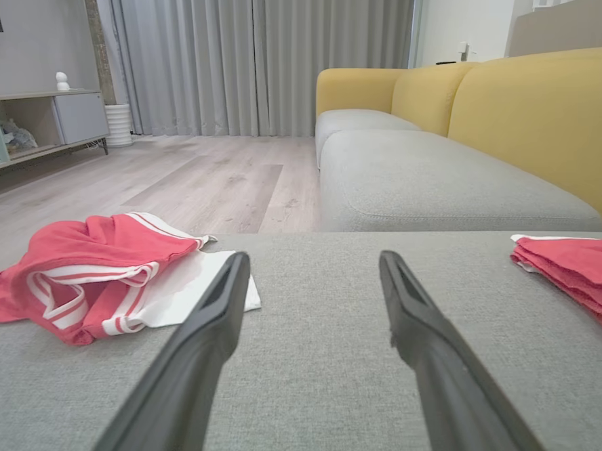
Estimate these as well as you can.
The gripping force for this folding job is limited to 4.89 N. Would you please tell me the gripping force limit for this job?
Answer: The gripping force limit is 4.89 N.
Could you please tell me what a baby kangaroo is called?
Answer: A joey.
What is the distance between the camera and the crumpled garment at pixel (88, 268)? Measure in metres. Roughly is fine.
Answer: about 0.27 meters
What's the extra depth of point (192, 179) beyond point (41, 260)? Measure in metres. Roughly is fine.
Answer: about 1.79 meters
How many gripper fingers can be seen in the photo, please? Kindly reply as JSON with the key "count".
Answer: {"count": 2}
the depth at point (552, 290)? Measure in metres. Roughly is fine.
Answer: about 0.31 meters
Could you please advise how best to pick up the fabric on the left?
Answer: Pinch a raised fold and lift gently.
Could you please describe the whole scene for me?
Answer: The view is of a living room with a yellow and grey sofa, a pale wood floor and grey curtains at the back. Red and white fabric lies on the grey upholstered surface in front of the gripper. A low cabinet stands against the wall on the left.
